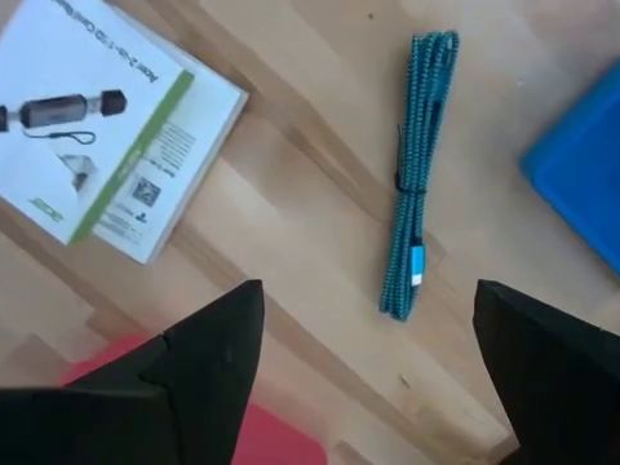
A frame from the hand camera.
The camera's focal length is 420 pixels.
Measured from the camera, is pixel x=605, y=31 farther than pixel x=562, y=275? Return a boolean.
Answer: False
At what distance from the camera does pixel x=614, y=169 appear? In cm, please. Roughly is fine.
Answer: Roughly 24 cm from the viewpoint.
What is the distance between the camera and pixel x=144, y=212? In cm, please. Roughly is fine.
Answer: That's 24 cm.
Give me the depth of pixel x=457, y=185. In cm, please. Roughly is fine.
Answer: Roughly 25 cm from the viewpoint.
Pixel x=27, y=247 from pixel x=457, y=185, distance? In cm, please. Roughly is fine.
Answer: I'd say 27 cm.
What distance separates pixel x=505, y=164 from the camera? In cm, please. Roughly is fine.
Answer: 24 cm from the camera.
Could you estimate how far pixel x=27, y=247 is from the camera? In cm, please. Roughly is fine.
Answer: Looks like 27 cm.
